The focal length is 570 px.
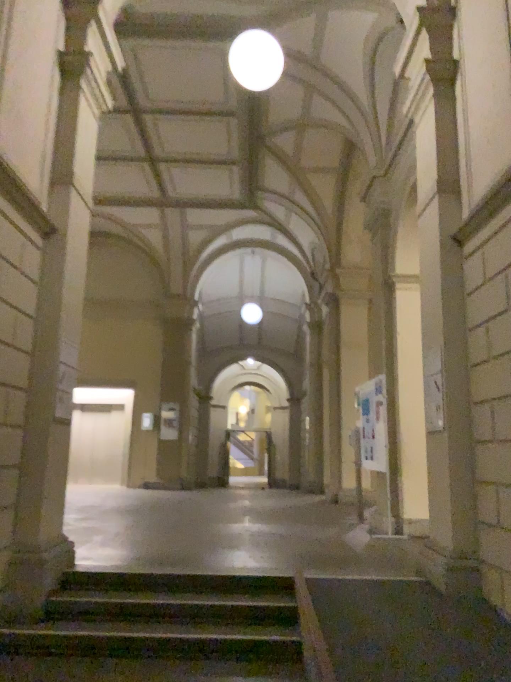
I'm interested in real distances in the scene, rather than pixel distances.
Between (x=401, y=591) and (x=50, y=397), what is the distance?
294 cm

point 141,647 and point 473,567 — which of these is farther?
point 473,567

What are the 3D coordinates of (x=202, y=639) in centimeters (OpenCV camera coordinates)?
(-35, 205, 382)

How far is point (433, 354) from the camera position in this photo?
4805 millimetres

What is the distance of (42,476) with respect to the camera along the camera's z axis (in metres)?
4.28

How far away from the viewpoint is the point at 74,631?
12.5 ft

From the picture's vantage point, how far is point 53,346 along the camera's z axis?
4453mm

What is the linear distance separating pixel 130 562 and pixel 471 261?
11.9 feet

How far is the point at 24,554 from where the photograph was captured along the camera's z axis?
4035mm

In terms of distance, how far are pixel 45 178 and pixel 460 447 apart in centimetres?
394

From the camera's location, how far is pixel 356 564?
447cm

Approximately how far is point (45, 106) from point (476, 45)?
3.37m

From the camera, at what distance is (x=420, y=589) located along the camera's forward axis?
3.99 meters

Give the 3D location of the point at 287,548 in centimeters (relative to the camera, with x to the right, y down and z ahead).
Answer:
(29, 186, 492)

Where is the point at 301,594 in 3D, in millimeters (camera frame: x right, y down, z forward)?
(314, 1762, 3852)

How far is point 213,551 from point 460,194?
3.62m

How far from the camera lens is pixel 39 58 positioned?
4359 millimetres

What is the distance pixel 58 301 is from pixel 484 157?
3.49 m

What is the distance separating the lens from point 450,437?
14.5ft
